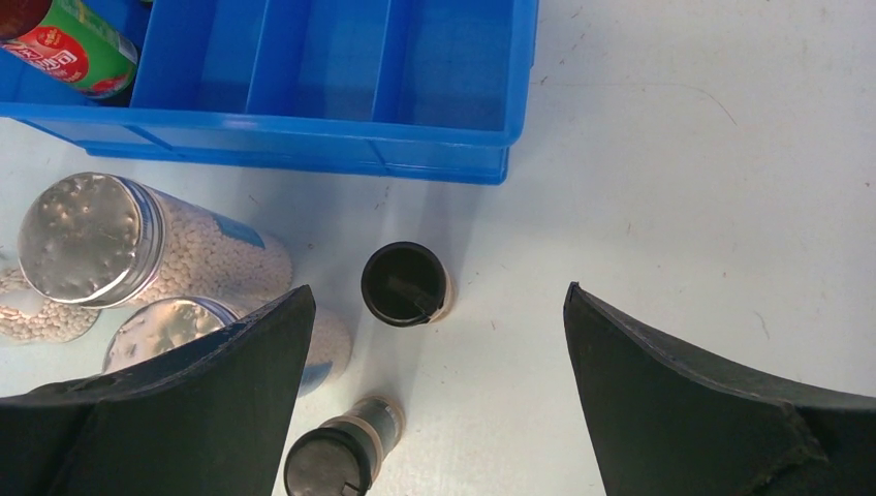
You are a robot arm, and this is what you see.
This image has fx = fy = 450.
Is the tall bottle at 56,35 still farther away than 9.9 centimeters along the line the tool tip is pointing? yes
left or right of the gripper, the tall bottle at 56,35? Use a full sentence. With respect to the fingers, the tall bottle at 56,35 is located on the left.
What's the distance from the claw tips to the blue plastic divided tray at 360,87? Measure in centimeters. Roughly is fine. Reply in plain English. Straight-line range from the fingertips to the blue plastic divided tray at 360,87: 25 centimeters.
